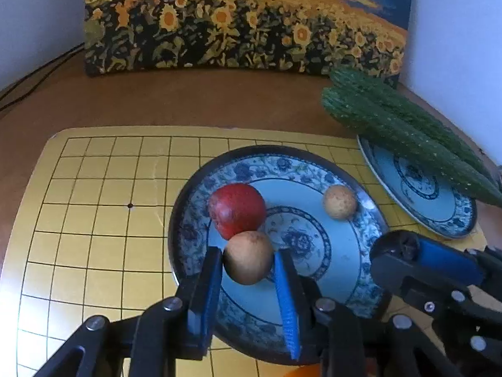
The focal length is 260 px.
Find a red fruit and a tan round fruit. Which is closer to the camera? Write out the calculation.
Red fruit: pixel (236, 206), depth ≈ 13.5 cm
Tan round fruit: pixel (247, 254), depth ≈ 11.5 cm
Compare the depths: 11.5 < 13.5
Closer: tan round fruit
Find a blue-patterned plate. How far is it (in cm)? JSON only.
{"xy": [331, 251], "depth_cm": 15.8}
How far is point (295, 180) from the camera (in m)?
0.188
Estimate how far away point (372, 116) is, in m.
0.193
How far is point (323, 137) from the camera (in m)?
0.239
